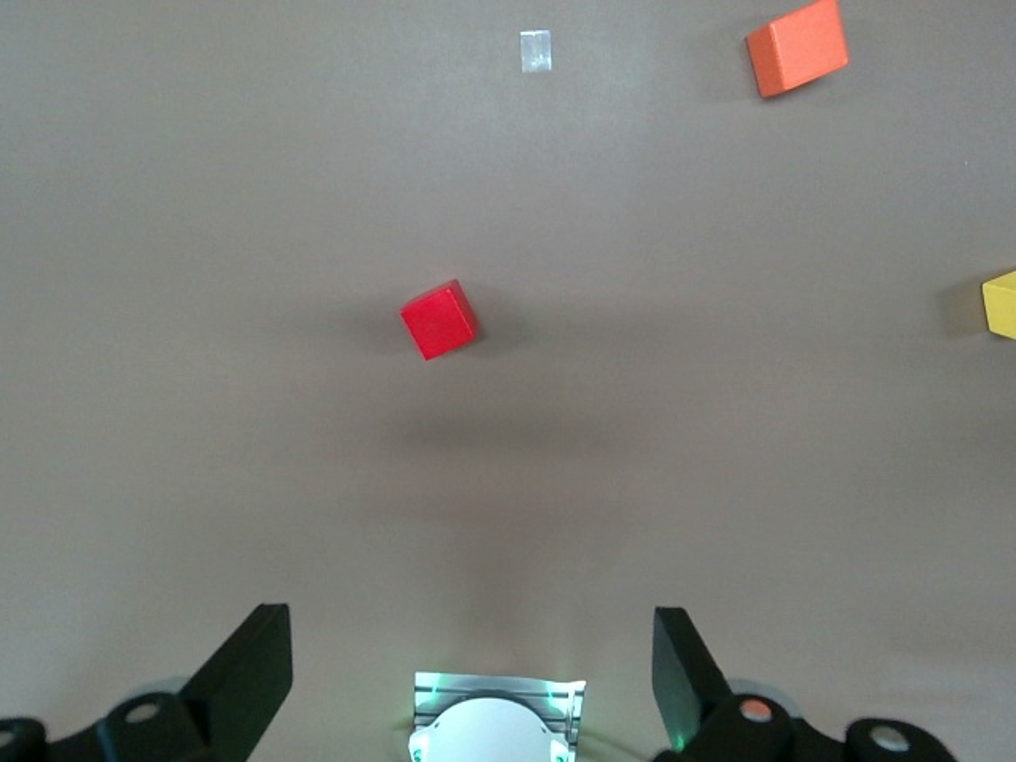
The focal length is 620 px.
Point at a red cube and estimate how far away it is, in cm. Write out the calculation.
Pixel: (440, 319)
Endpoints: (425, 292), (455, 350)
Apparent size = √((455 − 425)² + (350 − 292)²) = 65 px
True size ≈ 5.5 cm
Depth = focal length × true size / apparent size = 620 × 5.5 / 65 = 52.5 cm
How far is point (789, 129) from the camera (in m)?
0.512
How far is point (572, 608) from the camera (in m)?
0.676
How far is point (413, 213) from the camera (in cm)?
53.9
